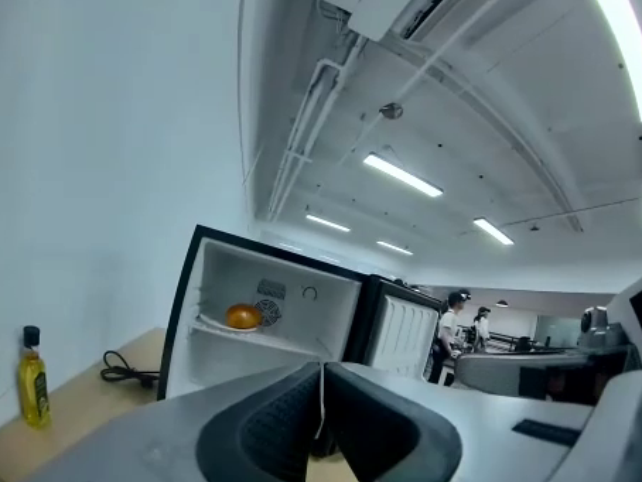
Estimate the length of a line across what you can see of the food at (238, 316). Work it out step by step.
Actual span: about 8.6 cm
Edges: (225, 316), (260, 316)
Apparent span = 260 - 225 = 35 px
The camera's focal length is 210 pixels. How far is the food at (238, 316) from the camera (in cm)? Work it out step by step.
Distance from the camera = focal length * actual span / apparent span = 210 * 8.6 / 35 = 51.6 cm
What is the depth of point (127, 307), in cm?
59.4
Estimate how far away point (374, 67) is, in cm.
176.1
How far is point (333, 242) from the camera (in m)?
5.421
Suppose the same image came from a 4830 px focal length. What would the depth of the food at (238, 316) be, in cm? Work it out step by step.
Distance from the camera = focal length * actual span / apparent span = 4830 * 8.6 / 35 = 1186.8 cm
